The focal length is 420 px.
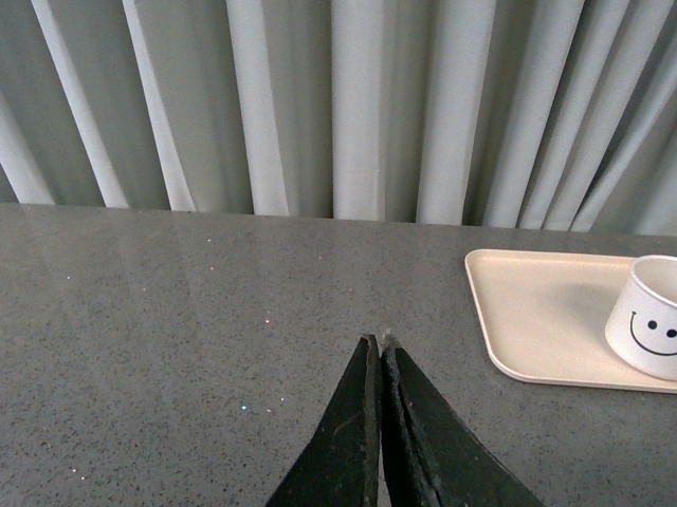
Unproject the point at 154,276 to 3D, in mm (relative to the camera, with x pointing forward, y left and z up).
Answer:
(536, 233, -21)

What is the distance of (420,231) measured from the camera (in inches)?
25.38

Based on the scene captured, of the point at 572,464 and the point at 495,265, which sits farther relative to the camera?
the point at 495,265

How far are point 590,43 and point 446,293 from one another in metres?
0.330

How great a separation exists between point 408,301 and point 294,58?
348mm

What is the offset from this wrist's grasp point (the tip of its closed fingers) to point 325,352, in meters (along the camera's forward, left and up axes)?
(0.319, 0.022, -0.071)

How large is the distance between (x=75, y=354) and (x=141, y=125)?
1.212ft

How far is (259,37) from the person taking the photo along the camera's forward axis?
1.661ft

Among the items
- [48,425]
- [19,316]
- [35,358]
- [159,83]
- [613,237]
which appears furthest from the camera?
[613,237]

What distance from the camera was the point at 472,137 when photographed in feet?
1.903

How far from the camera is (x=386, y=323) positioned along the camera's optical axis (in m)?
0.457

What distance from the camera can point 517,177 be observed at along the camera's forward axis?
1.953 feet

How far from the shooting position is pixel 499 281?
528 mm

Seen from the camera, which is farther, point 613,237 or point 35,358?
point 613,237

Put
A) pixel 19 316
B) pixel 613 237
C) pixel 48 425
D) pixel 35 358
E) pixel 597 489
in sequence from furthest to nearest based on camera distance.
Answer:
pixel 613 237
pixel 19 316
pixel 35 358
pixel 48 425
pixel 597 489

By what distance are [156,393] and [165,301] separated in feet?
0.462

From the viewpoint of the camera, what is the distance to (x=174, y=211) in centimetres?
69.9

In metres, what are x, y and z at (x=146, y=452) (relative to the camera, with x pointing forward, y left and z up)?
(0.326, 0.149, -0.150)

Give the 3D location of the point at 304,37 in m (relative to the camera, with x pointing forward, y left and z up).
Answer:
(0.544, 0.044, 0.289)

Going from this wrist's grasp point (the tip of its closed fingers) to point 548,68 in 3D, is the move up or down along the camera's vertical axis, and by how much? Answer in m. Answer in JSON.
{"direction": "up", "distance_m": 0.251}

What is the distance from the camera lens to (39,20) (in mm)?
524

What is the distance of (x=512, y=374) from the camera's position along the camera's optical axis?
1.257 ft

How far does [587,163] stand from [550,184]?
52 mm

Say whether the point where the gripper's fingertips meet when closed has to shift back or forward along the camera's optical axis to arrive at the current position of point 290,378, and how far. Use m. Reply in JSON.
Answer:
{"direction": "forward", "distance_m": 0.289}

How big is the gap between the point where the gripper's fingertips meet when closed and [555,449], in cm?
31.0

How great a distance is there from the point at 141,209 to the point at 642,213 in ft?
2.601
